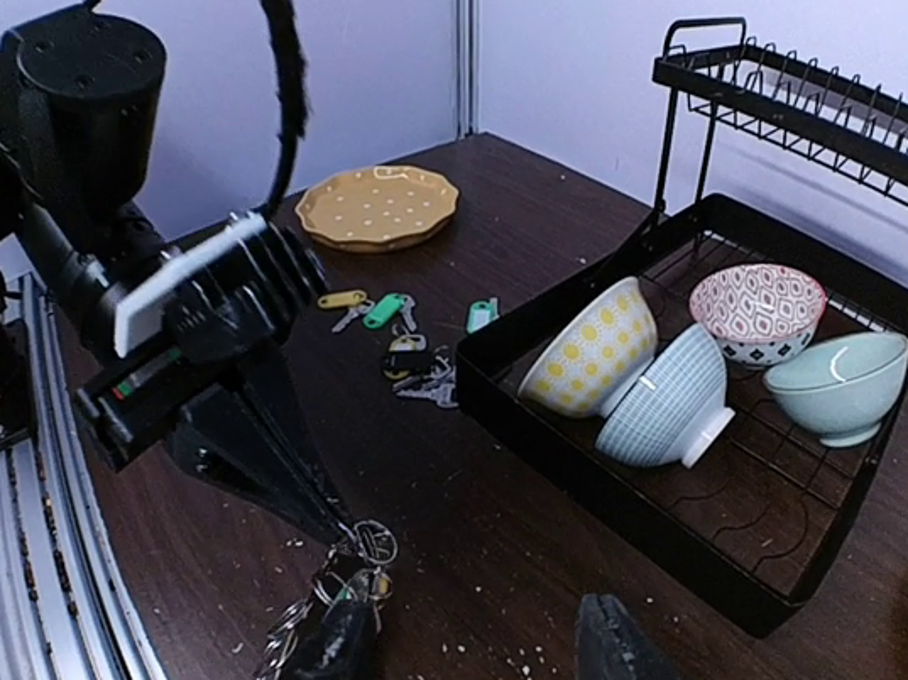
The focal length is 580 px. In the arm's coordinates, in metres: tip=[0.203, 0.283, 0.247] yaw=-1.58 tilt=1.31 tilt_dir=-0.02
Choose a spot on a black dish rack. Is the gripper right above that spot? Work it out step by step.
Black dish rack: at (751, 525)
Where the gripper would land: below the picture
Offset right in the picture ~ 0.194 m
Offset up in the picture ~ 0.143 m
Picture right, in the arm's axes = (cos(yaw), sin(yaw)) = (cos(-1.58), sin(-1.58)) = (-0.009, -1.000)
Picture up, in the arm's axes = (-sin(yaw), cos(yaw)) = (1.000, -0.009)
Move = offset right * picture right + offset up * picture up = 0.194 * (-0.009, -1.000) + 0.143 * (1.000, -0.009) = (0.141, -0.195) m
New position = tip + move = (0.203, 0.283) + (0.141, -0.195) = (0.344, 0.088) m
Distance to move = sqrt(0.141**2 + (-0.195)**2) = 0.241 m
Lined up (within 0.02 m)? 0.241 >= 0.02, so no
